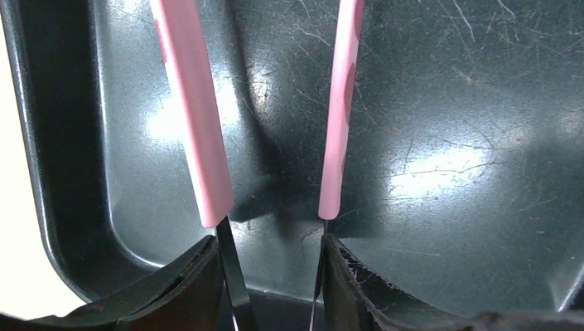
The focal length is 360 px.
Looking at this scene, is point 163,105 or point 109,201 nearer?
point 163,105

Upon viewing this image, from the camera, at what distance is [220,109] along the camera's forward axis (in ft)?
0.469

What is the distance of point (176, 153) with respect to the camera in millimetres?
153

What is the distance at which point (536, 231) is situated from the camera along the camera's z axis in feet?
0.460

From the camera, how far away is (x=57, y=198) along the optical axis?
0.146 m

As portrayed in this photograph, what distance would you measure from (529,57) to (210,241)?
0.127 m

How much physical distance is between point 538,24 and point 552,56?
0.012m

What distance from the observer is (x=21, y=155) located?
0.546 ft

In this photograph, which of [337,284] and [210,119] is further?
[210,119]

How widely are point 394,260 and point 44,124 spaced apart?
0.151 metres

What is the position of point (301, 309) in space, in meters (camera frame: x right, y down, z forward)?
(0.004, 0.069, 0.168)

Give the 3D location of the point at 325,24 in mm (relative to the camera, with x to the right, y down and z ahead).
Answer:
(12, -49, 126)

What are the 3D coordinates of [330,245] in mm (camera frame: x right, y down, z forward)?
(14, 29, 127)

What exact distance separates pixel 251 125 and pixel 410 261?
0.295 ft

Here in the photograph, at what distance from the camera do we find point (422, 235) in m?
0.149

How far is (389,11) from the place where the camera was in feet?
0.399

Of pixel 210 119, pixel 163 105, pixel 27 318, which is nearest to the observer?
pixel 210 119

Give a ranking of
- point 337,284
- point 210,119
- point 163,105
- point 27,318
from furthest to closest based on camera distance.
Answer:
point 27,318, point 163,105, point 210,119, point 337,284

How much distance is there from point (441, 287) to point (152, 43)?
0.519 ft

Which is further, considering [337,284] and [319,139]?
[319,139]

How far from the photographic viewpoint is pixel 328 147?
132mm

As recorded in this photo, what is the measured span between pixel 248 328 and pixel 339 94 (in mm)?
102

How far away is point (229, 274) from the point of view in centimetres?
14.0
